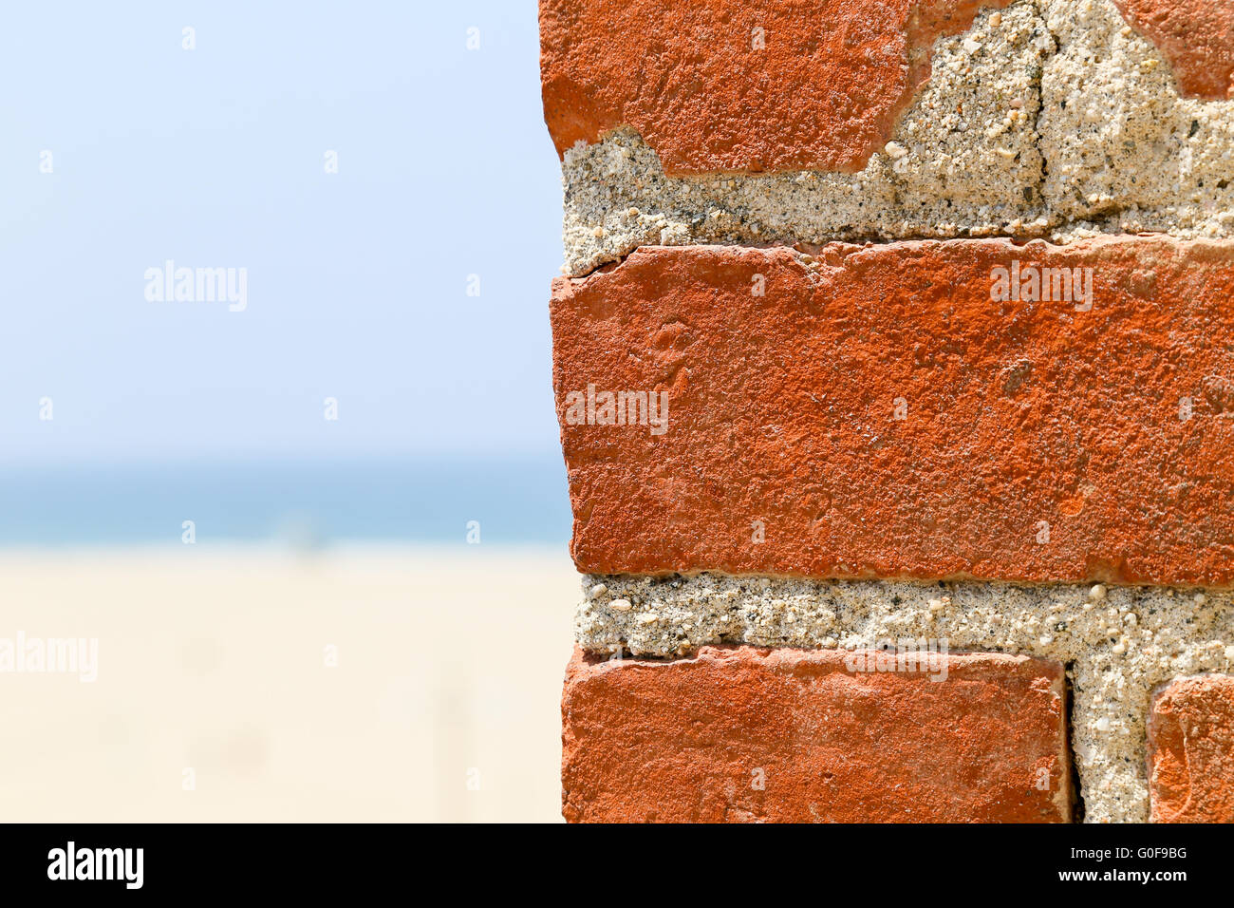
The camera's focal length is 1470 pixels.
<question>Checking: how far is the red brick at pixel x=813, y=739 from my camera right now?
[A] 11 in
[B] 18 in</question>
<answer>A</answer>
